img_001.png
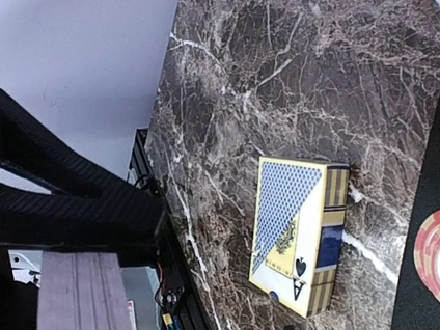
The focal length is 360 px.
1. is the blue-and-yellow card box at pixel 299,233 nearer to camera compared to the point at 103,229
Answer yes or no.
No
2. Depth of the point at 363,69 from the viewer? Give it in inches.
7.3
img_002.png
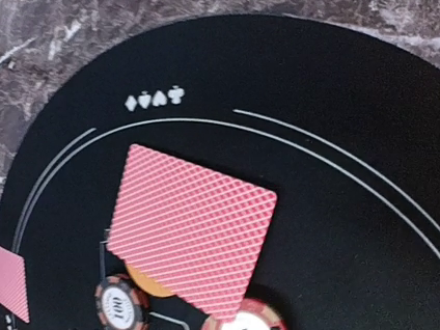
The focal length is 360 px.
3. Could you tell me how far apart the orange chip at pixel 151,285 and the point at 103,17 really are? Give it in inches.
6.7
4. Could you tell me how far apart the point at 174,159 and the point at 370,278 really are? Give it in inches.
4.2
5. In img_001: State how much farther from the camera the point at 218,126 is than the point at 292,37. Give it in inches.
3.9
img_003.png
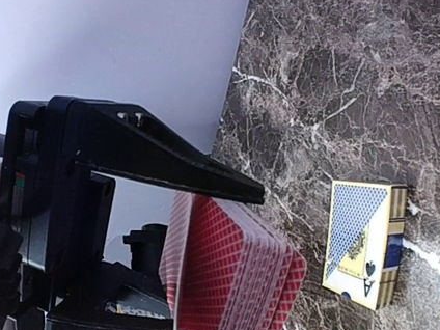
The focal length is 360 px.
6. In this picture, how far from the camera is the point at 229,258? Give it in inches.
4.4
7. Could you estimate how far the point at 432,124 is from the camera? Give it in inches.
8.5
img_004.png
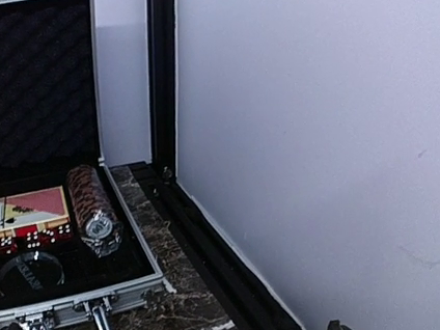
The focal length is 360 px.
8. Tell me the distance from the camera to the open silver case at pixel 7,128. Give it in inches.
12.8
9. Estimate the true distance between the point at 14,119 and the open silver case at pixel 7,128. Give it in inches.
0.5
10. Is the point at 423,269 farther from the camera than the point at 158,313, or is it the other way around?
point at 158,313
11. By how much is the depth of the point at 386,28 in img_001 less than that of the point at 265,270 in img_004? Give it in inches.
6.1
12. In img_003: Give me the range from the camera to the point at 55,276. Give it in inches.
5.8
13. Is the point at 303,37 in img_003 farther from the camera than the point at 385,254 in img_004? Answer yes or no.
Yes
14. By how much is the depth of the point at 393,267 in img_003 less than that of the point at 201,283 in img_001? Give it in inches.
5.3
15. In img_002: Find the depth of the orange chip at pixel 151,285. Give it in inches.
7.0
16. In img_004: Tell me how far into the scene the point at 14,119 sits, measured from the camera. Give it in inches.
12.8
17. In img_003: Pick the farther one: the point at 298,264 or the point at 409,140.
point at 409,140
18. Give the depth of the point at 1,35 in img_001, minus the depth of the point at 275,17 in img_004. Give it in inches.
5.7
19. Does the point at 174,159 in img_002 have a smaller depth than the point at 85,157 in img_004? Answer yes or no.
Yes
